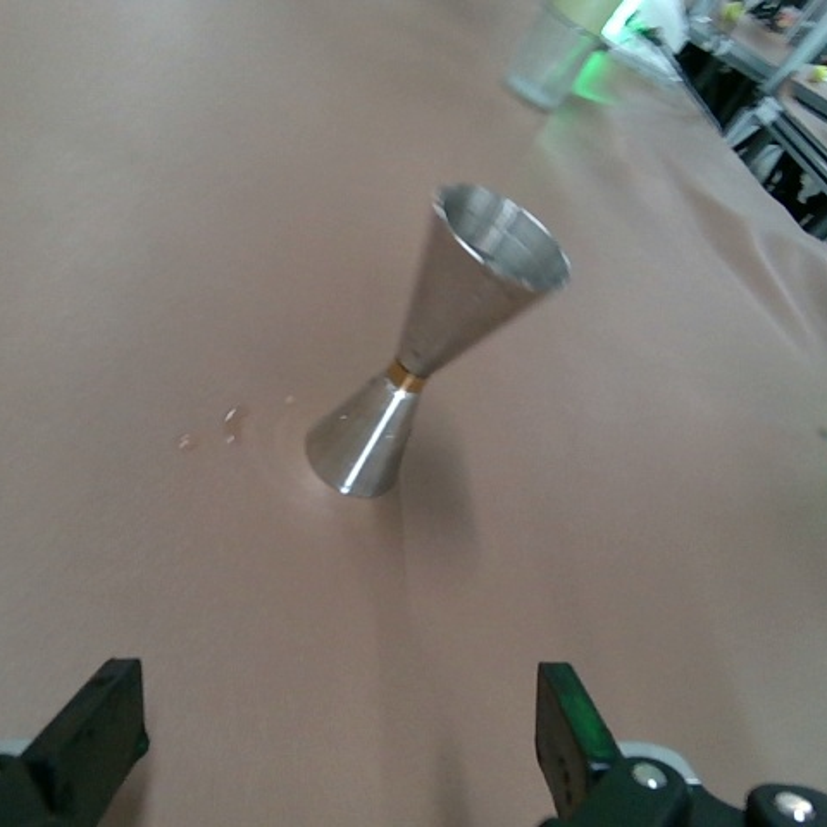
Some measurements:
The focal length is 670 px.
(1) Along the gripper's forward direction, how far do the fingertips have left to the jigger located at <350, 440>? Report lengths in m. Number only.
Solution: 0.104
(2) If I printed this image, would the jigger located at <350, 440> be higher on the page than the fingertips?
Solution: yes
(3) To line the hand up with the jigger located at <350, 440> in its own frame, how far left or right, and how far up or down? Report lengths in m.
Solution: left by 0.003 and up by 0.046
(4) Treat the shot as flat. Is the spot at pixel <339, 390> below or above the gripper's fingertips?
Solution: above
